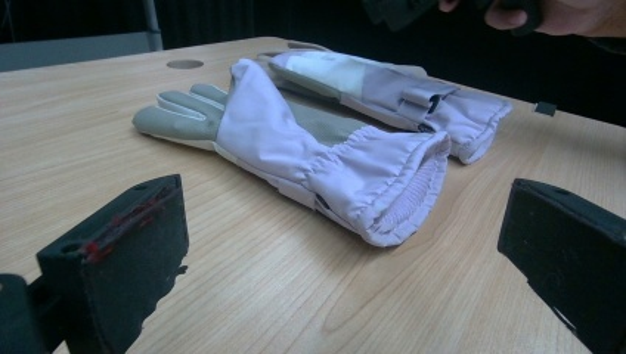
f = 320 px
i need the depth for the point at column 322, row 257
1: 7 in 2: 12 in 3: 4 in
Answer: 1
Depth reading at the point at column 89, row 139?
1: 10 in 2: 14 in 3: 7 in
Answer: 1
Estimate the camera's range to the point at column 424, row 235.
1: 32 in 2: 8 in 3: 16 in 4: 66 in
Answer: 2
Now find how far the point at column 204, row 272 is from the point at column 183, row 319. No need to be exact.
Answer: 1 in
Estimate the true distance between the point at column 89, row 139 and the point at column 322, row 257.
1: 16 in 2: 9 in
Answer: 2
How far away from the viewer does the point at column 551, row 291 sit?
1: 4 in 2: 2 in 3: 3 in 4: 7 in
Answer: 3
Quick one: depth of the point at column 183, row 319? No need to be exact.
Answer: 5 in
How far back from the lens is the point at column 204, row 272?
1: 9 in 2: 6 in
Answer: 2
